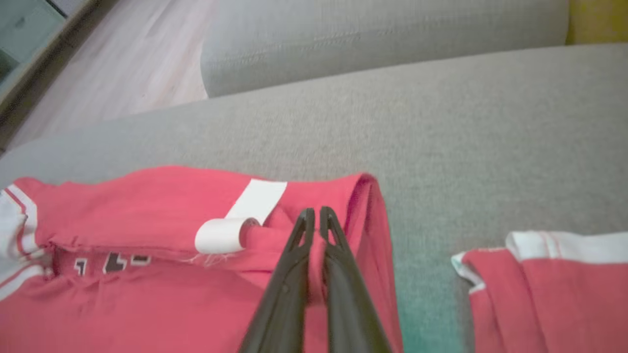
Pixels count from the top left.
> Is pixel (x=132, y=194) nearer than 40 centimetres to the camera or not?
Yep
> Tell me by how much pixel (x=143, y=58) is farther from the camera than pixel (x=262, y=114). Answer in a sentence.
Depth difference is 101.1 centimetres.
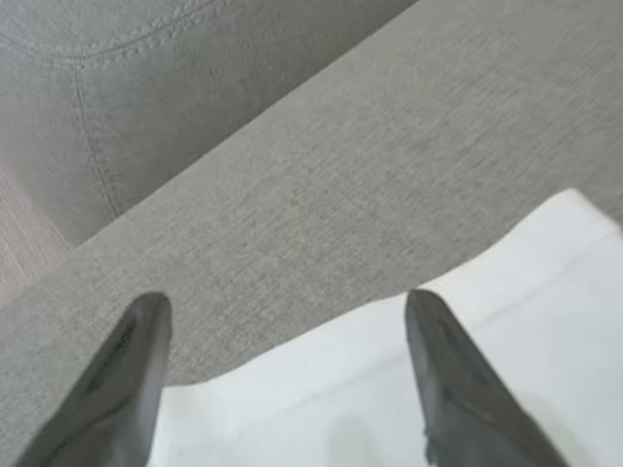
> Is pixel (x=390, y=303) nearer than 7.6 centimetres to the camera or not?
Nope
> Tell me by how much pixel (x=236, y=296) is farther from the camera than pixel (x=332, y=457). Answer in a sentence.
Depth difference is 3.4 centimetres.
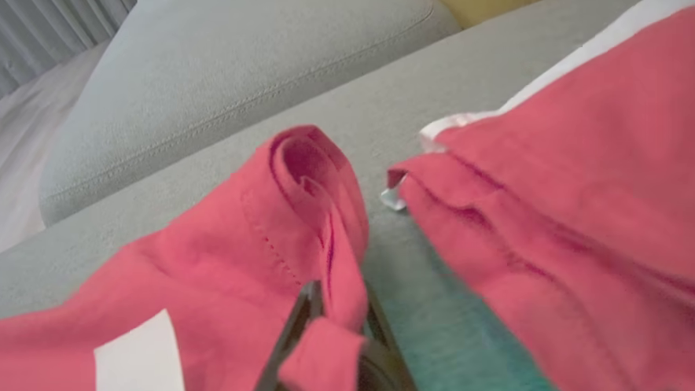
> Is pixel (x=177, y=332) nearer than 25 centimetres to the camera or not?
Yep
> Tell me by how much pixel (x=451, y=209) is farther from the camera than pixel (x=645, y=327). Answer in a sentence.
Depth difference is 4.8 centimetres.
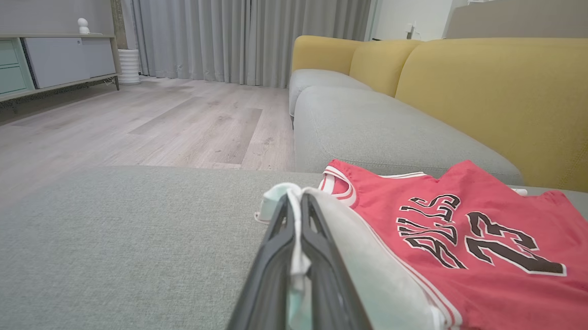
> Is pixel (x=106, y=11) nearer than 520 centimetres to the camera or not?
Yep
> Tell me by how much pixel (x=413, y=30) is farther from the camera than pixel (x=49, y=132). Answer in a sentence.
Depth difference is 64.5 centimetres.
